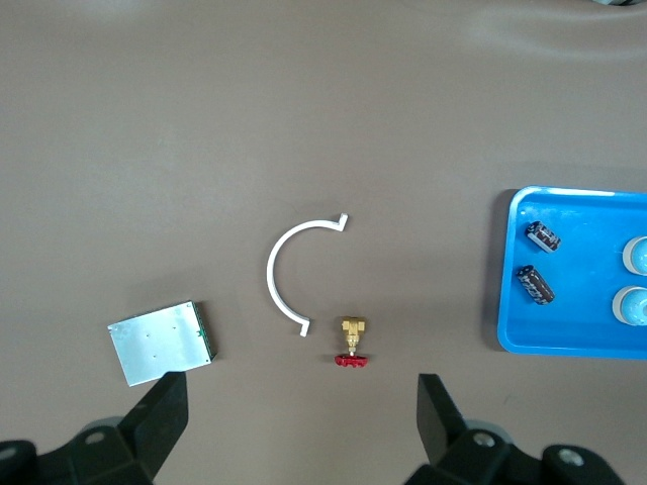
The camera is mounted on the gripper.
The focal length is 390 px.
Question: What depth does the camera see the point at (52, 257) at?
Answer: Estimated at 60 centimetres.

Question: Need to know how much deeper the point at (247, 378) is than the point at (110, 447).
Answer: Roughly 53 centimetres.

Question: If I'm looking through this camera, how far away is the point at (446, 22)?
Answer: About 60 centimetres.

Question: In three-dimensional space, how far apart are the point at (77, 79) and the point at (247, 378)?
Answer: Looks like 53 centimetres.

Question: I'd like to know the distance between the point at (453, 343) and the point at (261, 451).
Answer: The distance is about 36 centimetres.

